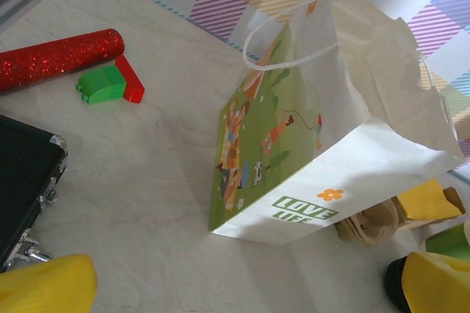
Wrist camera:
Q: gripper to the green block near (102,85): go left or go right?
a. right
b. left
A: b. left
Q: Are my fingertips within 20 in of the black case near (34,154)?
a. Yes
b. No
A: a. Yes
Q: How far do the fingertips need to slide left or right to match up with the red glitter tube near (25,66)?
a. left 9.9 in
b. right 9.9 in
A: a. left 9.9 in
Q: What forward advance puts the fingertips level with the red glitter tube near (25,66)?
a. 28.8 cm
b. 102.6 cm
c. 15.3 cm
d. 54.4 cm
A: a. 28.8 cm
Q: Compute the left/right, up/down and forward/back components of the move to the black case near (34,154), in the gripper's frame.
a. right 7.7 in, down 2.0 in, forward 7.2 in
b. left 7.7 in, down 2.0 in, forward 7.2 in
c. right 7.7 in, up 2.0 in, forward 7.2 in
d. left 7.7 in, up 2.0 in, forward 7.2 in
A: b. left 7.7 in, down 2.0 in, forward 7.2 in
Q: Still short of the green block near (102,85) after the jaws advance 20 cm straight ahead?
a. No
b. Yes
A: b. Yes
